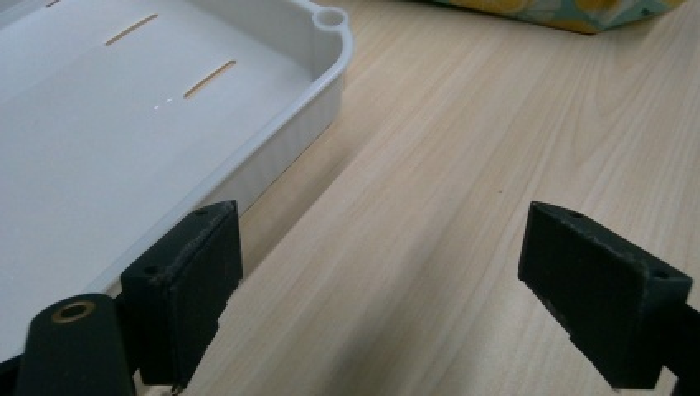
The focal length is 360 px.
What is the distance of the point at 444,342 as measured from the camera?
134 mm

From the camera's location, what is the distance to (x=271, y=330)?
5.27 inches

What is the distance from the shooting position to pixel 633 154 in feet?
0.59

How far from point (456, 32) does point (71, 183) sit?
21.9 cm

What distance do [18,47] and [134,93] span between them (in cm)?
7.6

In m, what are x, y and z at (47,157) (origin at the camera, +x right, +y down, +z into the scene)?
(-0.140, -0.019, 0.164)

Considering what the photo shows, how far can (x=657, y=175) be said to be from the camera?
0.17 m

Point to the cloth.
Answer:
[578,14]

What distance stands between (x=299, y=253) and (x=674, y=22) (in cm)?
27.6

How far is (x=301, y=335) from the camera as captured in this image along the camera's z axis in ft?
0.44

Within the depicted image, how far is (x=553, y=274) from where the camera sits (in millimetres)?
87

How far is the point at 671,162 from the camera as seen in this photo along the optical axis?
0.581 ft

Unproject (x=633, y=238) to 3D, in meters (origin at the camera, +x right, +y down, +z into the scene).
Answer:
(0.125, 0.018, 0.157)

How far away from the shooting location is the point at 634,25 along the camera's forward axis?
225mm

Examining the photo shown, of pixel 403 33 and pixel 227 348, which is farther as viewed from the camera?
pixel 403 33

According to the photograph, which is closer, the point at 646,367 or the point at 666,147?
the point at 646,367

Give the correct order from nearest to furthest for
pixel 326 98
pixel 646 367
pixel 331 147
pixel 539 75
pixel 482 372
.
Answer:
pixel 646 367 < pixel 482 372 < pixel 326 98 < pixel 331 147 < pixel 539 75

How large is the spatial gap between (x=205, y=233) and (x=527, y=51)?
8.34 inches
